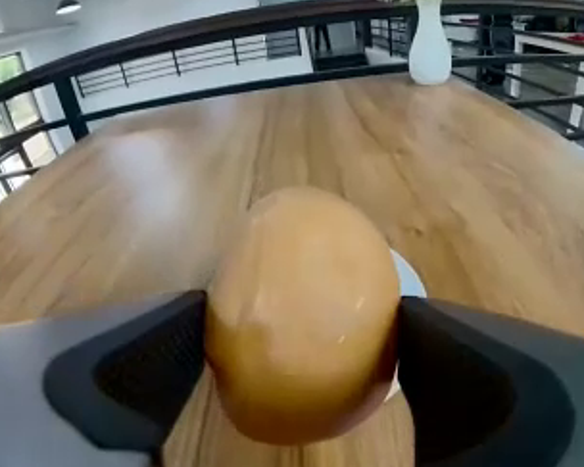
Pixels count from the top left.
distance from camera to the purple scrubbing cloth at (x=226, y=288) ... Not in this picture
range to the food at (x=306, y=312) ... 83mm
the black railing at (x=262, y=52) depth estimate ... 5377mm
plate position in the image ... (x=408, y=275)
